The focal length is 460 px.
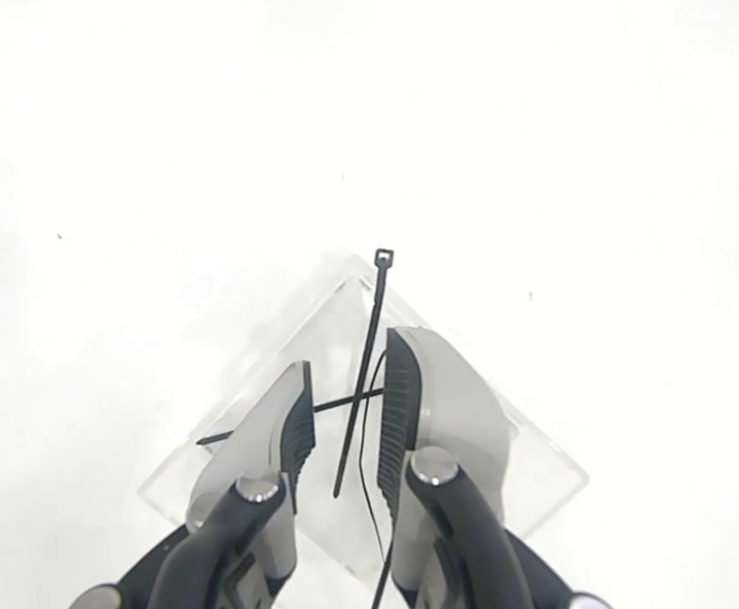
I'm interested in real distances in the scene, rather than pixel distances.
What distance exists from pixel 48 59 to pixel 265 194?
3.22 inches

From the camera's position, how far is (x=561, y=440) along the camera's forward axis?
167 mm

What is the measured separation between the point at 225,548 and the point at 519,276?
131 millimetres

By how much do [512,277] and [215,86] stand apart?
11.9cm

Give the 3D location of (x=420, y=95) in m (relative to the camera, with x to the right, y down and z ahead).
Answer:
(0.016, -0.067, 0.161)

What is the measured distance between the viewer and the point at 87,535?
15.9 cm

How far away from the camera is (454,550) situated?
70mm

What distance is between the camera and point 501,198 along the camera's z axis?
164 millimetres

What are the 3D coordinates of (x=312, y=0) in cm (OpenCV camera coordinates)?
(-1.9, -9.5, 15.9)

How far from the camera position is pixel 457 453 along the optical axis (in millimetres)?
95

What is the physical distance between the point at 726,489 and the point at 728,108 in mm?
134

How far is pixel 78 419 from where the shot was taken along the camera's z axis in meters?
0.158

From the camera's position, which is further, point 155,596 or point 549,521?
point 549,521

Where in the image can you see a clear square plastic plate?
[535, 466]

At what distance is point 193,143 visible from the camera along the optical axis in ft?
0.517

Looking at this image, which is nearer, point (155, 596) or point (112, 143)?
point (155, 596)

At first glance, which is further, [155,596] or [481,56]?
[481,56]

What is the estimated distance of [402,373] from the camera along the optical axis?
4.53 inches
